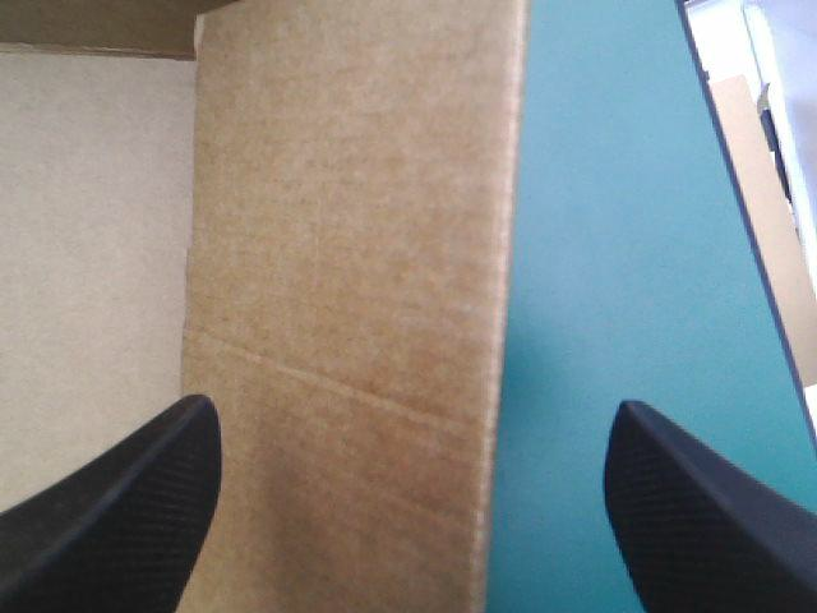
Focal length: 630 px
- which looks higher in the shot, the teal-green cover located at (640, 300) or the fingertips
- the teal-green cover located at (640, 300)
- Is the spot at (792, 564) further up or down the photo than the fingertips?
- down
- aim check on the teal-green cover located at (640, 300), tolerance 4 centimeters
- no
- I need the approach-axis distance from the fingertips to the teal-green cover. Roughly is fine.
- about 9 centimeters
